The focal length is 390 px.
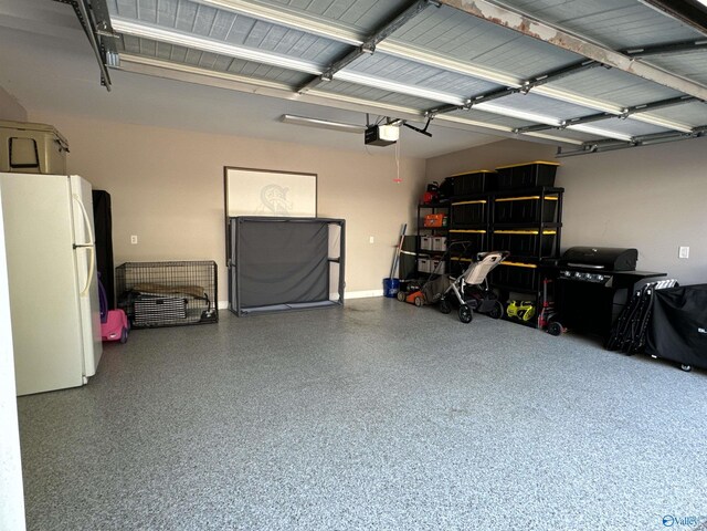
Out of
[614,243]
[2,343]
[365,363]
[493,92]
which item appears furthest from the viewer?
[614,243]

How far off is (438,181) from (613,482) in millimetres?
5888

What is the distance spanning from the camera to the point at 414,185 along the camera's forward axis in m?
7.56

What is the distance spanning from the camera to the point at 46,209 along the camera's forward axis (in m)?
2.86

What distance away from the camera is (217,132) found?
18.5 ft

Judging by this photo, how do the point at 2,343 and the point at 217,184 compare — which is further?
the point at 217,184

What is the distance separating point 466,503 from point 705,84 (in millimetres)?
3295

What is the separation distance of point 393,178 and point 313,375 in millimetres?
4821

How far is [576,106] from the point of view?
330 centimetres

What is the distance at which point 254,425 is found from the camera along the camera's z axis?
2555 millimetres

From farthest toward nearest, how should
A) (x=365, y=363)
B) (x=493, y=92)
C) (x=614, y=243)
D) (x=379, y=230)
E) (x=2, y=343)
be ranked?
(x=379, y=230) → (x=614, y=243) → (x=365, y=363) → (x=493, y=92) → (x=2, y=343)

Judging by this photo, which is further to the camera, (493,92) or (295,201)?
(295,201)

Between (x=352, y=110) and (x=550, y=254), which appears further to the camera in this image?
(x=550, y=254)

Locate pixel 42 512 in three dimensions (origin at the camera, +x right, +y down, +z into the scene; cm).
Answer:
(-140, 112, 176)

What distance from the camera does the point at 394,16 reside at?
1.96 metres

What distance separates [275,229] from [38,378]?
352cm

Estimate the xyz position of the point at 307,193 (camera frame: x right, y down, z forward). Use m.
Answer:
(-0.77, -1.21, 6.51)

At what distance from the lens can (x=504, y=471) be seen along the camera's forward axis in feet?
6.91

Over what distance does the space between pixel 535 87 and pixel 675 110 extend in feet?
5.05

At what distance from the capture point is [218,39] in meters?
2.21

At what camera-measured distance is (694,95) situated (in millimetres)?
2752

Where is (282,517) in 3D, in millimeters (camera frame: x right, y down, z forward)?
(-322, 1135, 1759)

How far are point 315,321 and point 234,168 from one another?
8.69 ft
